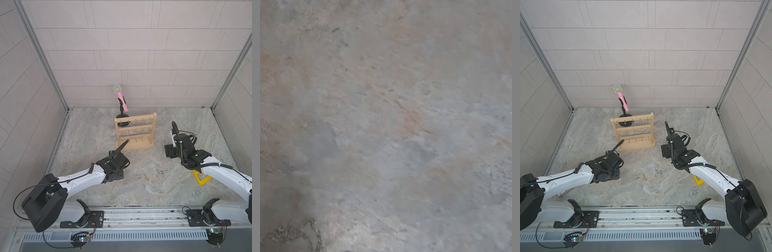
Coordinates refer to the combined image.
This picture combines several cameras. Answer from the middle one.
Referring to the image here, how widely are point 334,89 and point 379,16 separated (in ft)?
0.094

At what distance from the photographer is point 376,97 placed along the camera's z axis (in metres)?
0.114

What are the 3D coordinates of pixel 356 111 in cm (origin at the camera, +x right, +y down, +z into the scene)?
(-1.1, -0.5, 11.2)

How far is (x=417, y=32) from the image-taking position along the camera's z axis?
116 mm

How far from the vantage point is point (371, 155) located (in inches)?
4.60

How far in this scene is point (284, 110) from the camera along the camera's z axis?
102 mm

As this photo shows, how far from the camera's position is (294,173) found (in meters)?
0.107

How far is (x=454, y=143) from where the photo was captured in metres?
0.128

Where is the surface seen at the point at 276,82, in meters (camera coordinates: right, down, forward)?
(-0.037, -0.013, 0.099)

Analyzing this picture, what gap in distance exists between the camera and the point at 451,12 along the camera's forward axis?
0.119 meters

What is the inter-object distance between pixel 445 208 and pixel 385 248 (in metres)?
0.026

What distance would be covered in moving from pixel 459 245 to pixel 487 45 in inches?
2.75

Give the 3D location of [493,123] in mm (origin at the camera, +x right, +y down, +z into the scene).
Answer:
(35, -2, 133)

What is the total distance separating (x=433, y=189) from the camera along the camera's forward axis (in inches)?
5.05

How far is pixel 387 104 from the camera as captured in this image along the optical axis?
0.380 ft

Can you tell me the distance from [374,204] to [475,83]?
5.4 centimetres
